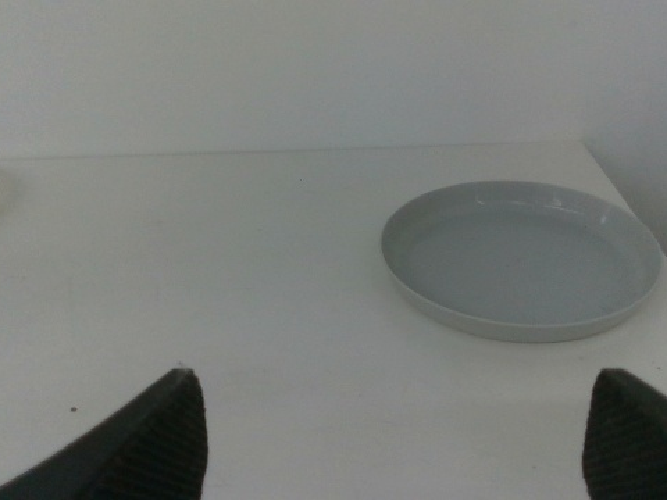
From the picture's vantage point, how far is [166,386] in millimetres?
108

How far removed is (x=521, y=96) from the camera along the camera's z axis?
0.591 m

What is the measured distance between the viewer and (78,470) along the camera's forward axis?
0.082 meters

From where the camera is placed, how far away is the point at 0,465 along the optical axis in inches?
12.27

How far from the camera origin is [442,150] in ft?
2.010

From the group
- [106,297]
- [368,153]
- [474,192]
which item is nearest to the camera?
[106,297]

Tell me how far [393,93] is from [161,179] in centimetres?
22.9

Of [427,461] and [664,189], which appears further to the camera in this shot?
[664,189]

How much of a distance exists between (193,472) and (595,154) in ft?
1.961

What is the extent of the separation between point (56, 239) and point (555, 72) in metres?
0.454

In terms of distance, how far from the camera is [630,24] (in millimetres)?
552

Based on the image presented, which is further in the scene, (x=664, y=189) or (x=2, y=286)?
(x=664, y=189)

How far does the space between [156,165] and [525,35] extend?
1.183 ft

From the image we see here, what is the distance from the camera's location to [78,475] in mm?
81

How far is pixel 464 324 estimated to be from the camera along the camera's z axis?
0.369 m

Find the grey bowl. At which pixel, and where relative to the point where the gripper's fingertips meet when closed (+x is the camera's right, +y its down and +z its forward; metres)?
(517, 257), offset (0.117, -0.026, 0.318)

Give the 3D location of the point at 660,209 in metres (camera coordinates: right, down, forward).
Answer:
(0.343, -0.043, 0.646)

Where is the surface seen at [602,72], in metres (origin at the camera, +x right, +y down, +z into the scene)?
(0.250, -0.165, 0.576)
